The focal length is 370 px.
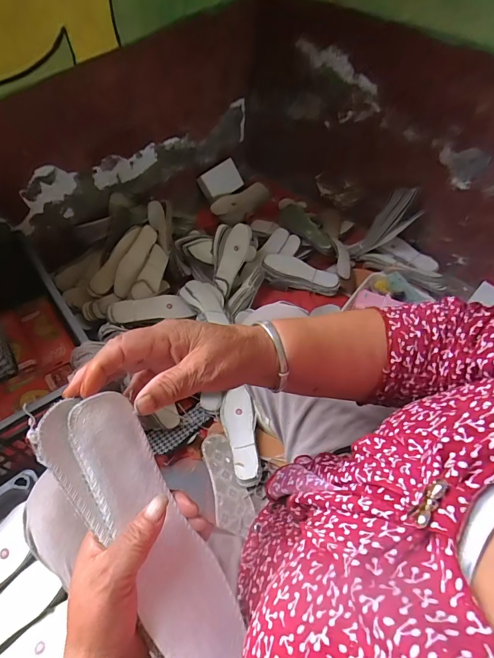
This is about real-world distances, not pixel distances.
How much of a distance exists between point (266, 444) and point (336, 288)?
1.679 feet

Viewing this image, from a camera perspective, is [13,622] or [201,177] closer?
[13,622]

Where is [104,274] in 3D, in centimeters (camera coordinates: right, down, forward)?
(-40.8, -14.8, 102.5)

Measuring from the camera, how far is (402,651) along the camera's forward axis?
0.147 metres

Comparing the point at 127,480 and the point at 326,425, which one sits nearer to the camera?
the point at 127,480

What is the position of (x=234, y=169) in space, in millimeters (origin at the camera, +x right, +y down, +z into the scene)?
(-59, -583, 1440)

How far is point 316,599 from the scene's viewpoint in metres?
0.203

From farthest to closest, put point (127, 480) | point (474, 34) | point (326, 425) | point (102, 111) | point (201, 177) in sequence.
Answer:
point (201, 177), point (102, 111), point (474, 34), point (326, 425), point (127, 480)

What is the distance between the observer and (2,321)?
36.45 inches

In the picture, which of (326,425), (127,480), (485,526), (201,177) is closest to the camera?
(485,526)

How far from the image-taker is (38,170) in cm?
93.3

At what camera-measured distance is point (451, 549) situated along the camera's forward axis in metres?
0.175

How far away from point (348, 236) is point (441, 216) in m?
0.275

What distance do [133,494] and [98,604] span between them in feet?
0.227

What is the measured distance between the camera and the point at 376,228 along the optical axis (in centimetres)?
117.4

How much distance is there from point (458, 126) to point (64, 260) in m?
1.075

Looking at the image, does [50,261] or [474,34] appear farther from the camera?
[50,261]

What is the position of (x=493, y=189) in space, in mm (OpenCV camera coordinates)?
(591, -332, 1003)

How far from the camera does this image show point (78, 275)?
111.2 cm

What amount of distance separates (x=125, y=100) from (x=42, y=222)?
40.6cm

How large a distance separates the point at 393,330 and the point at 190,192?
1205mm

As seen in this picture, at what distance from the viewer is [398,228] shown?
45.61 inches

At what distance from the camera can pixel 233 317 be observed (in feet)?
3.250
